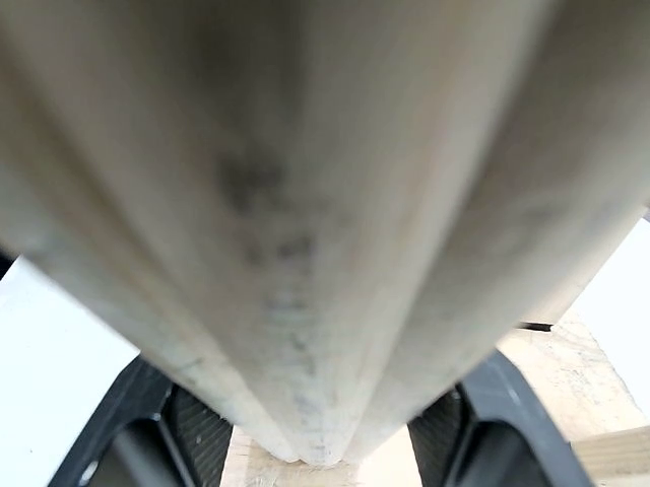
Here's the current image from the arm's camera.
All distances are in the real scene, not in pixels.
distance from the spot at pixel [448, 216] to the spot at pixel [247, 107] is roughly 2.9 centimeters
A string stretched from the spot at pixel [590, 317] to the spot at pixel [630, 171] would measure 24.9 centimeters.
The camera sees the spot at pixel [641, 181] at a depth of 4.1 centimeters.
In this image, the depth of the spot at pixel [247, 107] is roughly 3.8 centimeters.
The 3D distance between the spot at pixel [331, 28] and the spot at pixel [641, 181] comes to 4.5 centimeters.
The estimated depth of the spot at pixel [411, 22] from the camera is 3.6 centimeters.
